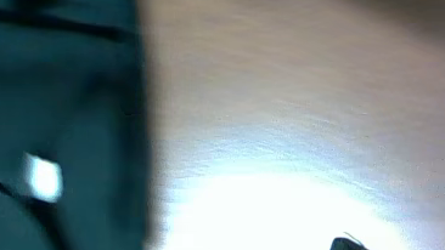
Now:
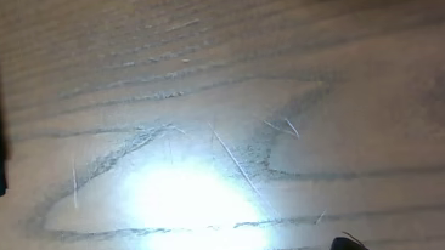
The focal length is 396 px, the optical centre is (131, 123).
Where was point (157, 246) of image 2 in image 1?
out of view
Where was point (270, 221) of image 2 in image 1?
out of view
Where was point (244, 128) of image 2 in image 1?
out of view
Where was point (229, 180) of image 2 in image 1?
out of view
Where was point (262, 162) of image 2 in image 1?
out of view
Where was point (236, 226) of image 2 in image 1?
out of view
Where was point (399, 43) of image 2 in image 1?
out of view
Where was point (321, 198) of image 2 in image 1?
out of view
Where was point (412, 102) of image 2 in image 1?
out of view
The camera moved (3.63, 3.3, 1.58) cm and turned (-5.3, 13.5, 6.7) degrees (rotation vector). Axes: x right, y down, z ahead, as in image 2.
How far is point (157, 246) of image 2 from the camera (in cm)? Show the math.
In image 1: out of view, so can't triangulate
Depth ≈ 23.3 cm
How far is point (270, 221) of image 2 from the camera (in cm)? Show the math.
In image 1: out of view, so can't triangulate
Depth ≈ 21.3 cm
